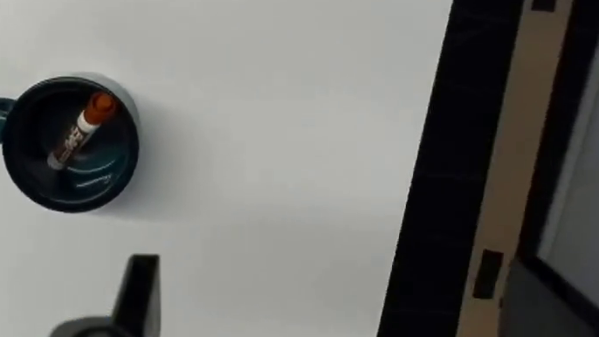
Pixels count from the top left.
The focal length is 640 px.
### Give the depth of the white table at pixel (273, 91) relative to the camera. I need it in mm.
about 576 millimeters

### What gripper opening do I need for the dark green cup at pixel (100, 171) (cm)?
about 10.9 centimeters

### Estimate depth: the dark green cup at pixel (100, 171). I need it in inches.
about 22.0 inches

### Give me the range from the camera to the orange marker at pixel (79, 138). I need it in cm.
about 50.2 centimeters

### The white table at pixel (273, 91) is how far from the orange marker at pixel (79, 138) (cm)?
about 18.4 centimeters

